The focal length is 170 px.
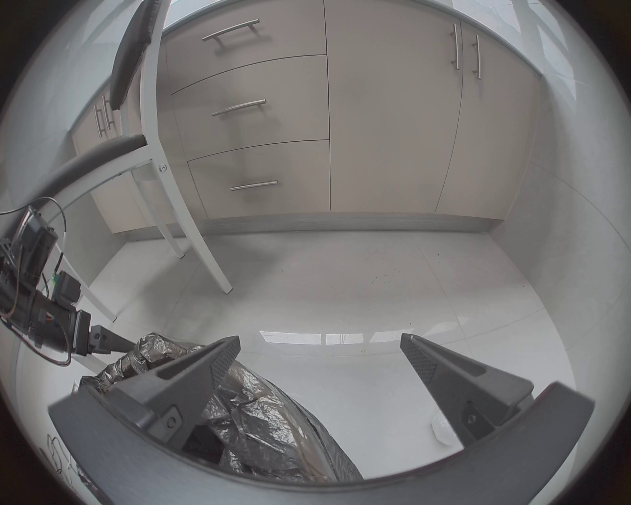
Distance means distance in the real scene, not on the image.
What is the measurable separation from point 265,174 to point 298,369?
512mm

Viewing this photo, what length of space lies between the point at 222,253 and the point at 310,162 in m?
0.447

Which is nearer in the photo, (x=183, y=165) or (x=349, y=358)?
(x=349, y=358)

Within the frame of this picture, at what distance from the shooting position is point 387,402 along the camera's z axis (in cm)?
23.9

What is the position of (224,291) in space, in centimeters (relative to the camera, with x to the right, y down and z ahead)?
(-26.0, 11.0, 44.1)

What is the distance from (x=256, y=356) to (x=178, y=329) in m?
0.245

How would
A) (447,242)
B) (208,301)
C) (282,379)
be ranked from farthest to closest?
1. (447,242)
2. (208,301)
3. (282,379)

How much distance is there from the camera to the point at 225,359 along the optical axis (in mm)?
71

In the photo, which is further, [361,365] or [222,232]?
[222,232]

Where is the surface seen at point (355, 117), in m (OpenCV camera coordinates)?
(0.100, -0.345, 0.359)

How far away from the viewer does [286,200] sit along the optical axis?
0.525 metres

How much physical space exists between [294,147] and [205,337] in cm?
54.5

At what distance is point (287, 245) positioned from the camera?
0.606 metres

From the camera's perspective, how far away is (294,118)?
36.5 centimetres

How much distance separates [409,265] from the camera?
505 millimetres

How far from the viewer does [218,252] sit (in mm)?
596

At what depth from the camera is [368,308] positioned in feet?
1.319

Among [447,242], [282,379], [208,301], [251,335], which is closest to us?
[282,379]

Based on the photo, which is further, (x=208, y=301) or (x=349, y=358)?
(x=208, y=301)

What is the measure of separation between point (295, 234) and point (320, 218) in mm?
116

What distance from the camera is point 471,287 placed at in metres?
0.413

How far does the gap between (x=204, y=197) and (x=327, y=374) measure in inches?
25.05

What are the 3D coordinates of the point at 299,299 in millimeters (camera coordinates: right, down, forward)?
(-42, 122, 433)
